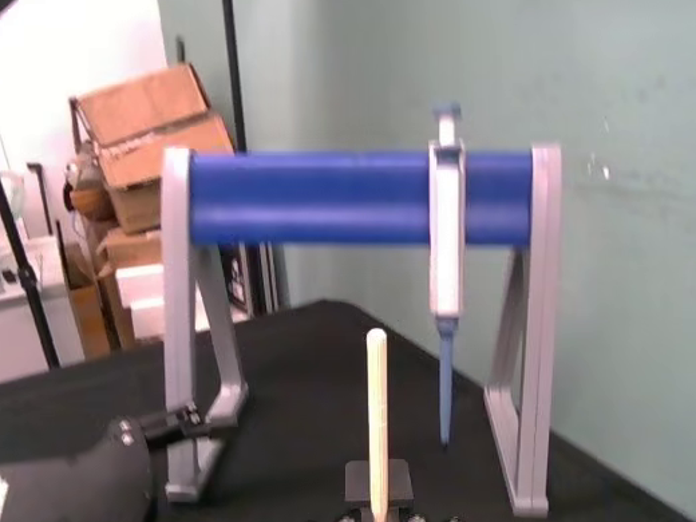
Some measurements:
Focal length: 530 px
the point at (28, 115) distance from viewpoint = 2192 millimeters.
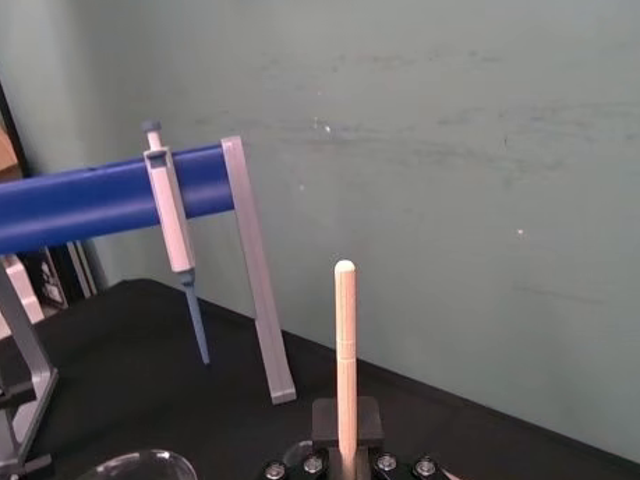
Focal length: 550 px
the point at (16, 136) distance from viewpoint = 1101 millimeters.
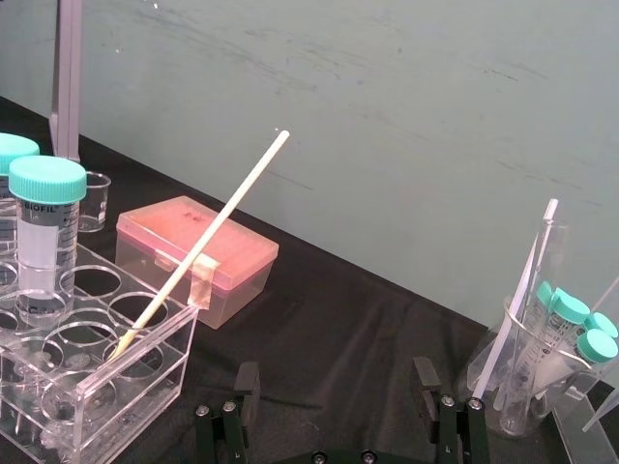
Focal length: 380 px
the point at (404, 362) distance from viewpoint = 358 millimeters.
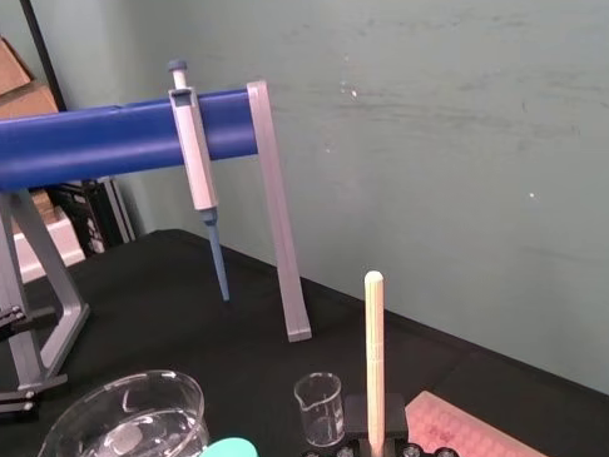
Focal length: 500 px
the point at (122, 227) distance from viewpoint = 1774 millimeters.
